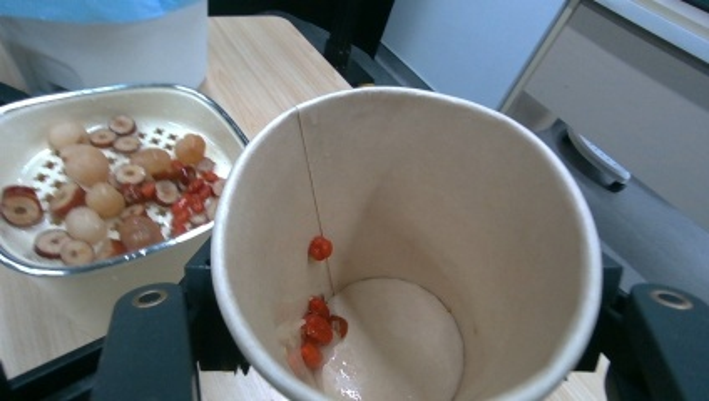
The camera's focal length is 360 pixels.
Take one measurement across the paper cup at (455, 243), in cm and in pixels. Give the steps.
Physical span ~ 7.2 cm
Endpoints: (213, 243), (597, 243)
Span in pixels = 597 - 213 = 384 px
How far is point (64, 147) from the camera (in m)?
0.228
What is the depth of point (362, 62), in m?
1.841
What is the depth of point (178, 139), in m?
0.270
